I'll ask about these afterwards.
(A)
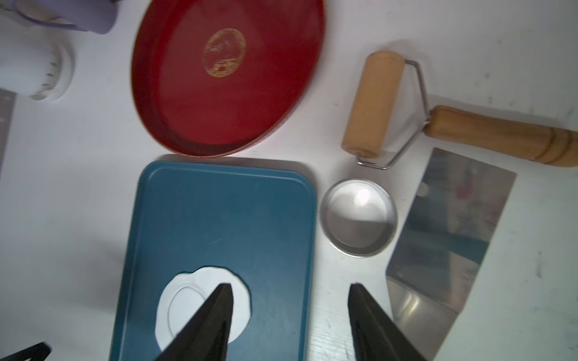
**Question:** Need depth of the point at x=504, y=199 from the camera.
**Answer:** ~19 cm

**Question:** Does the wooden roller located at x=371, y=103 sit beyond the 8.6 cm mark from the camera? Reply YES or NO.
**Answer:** YES

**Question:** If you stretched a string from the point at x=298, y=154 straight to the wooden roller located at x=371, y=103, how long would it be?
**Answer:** ~10 cm

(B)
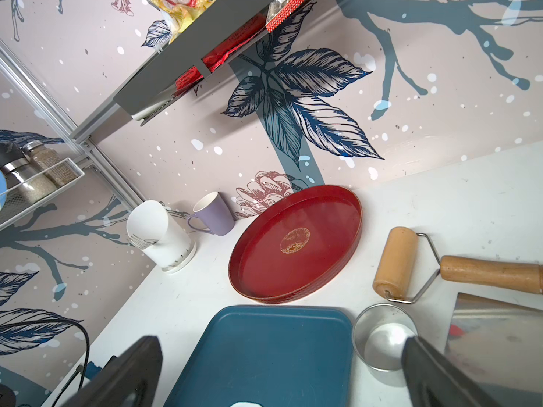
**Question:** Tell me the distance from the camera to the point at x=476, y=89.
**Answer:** ~41 cm

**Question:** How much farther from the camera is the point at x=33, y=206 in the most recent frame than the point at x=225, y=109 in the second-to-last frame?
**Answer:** 32 cm

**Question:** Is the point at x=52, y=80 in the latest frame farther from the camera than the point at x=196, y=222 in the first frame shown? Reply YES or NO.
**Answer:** YES

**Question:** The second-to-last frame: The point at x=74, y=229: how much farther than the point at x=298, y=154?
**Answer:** ~10 cm

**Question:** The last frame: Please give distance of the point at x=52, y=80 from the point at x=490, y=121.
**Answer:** ~101 cm

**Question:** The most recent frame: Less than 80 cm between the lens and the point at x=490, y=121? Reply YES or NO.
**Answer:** YES

